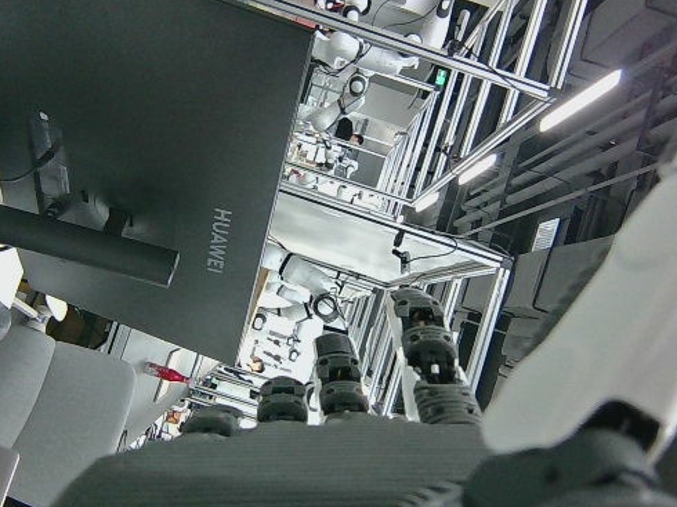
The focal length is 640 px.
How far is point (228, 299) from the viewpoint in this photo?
78.2 centimetres

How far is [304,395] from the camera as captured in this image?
8.52 inches

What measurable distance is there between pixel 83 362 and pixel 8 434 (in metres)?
0.263

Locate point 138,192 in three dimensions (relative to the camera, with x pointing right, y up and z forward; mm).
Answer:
(-212, 65, 672)

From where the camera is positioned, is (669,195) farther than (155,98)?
No

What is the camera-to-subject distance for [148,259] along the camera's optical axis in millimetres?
642

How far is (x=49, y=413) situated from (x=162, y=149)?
136.5 cm

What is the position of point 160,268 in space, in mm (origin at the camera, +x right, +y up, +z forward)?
(-181, -15, 644)

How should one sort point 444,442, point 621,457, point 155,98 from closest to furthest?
point 621,457
point 444,442
point 155,98

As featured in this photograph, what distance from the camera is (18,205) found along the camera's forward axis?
0.751m

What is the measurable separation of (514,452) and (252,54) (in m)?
0.494

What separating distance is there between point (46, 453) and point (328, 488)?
183.5 cm

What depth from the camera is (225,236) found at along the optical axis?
27.30 inches

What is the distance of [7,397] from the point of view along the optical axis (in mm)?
1648

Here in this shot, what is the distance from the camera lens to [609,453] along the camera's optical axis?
0.073 metres

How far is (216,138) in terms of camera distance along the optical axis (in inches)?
23.46

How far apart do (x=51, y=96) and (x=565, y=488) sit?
2.096 ft

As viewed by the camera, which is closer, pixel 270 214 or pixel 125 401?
pixel 270 214

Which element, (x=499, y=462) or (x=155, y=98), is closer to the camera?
(x=499, y=462)

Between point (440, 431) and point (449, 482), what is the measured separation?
1.7 cm

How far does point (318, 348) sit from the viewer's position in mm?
255

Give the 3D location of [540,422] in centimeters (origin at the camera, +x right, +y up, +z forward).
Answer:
(2.5, -2.1, 8.2)

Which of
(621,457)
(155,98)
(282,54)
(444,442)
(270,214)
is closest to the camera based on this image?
(621,457)
